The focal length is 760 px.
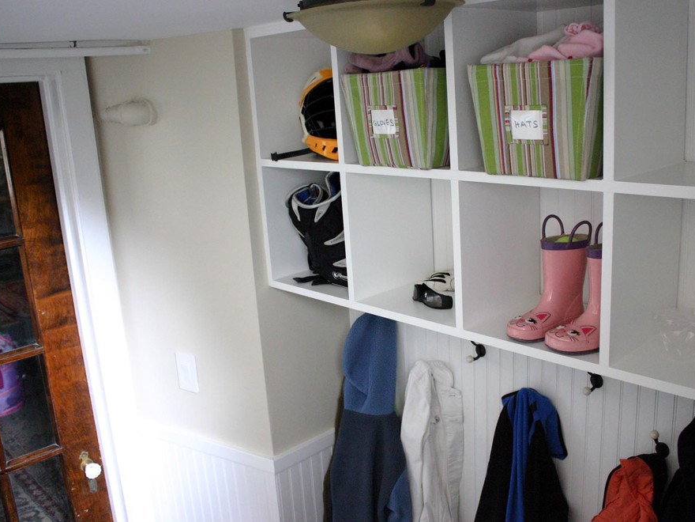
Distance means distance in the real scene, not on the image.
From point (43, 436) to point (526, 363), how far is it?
156cm

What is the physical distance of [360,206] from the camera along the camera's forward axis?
1892 mm

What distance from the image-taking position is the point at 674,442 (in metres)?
1.64

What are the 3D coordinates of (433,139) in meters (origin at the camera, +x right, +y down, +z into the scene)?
(0.19, -0.26, 1.64)

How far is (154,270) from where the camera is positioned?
7.93ft

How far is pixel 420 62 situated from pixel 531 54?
31cm

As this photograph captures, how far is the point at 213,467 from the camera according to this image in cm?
244

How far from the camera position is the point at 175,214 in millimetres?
2302

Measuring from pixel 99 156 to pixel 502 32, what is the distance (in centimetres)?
141

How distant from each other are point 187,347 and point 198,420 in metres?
0.25

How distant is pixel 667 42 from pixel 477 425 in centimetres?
113

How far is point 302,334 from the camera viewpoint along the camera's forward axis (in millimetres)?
2279

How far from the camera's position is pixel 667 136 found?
145cm

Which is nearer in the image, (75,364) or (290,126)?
(290,126)

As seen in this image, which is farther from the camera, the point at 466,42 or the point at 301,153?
the point at 301,153

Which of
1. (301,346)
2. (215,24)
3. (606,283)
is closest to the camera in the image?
(606,283)

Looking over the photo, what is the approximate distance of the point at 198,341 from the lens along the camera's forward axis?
7.72 feet

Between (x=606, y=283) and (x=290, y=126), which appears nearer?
(x=606, y=283)

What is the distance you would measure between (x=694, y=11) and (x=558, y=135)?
1.22 feet

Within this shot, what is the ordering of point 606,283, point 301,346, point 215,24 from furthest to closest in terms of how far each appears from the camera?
point 301,346, point 215,24, point 606,283

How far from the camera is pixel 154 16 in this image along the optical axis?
1594mm

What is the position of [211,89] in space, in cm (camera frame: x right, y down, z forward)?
(-37, -46, 207)

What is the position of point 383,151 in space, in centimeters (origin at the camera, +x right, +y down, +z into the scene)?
(8, -25, 172)
